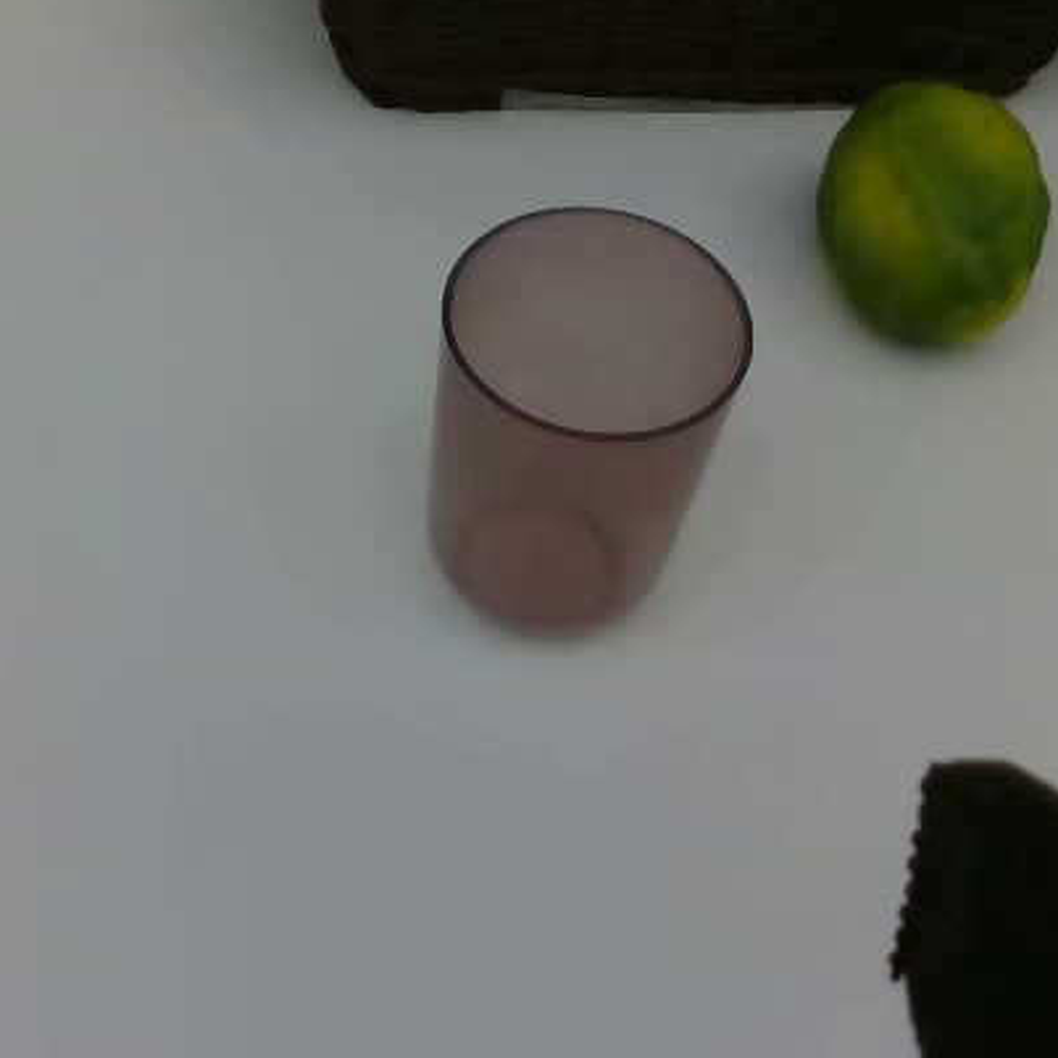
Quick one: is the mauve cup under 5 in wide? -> yes
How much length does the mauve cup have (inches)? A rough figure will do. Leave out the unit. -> 4
